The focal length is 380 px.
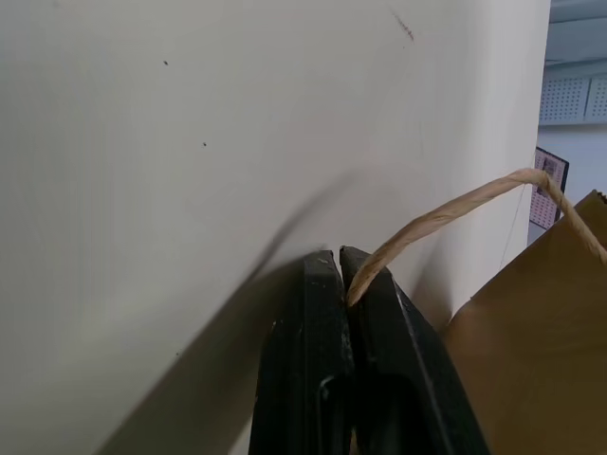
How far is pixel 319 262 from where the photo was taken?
93 millimetres

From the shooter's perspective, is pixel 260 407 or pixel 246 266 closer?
pixel 260 407

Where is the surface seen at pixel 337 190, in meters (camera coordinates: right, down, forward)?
(0.011, -0.011, 0.107)

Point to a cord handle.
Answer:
(446, 213)

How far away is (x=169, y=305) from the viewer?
0.071m

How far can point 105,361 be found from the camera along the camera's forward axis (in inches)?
2.51

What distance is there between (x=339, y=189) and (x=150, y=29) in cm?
6.2

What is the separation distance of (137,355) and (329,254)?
5.4 cm

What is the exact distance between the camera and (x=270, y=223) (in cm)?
8.8

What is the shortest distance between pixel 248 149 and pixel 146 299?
3.6 centimetres

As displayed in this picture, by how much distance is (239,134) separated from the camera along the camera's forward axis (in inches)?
3.07

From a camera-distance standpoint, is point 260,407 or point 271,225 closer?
point 260,407

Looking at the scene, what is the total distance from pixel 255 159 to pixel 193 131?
1.6cm

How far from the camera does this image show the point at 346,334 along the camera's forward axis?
0.065 m

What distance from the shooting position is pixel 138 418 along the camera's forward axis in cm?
7.0

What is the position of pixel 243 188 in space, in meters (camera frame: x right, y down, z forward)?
(-0.012, -0.008, 0.080)

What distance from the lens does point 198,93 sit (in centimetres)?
7.0
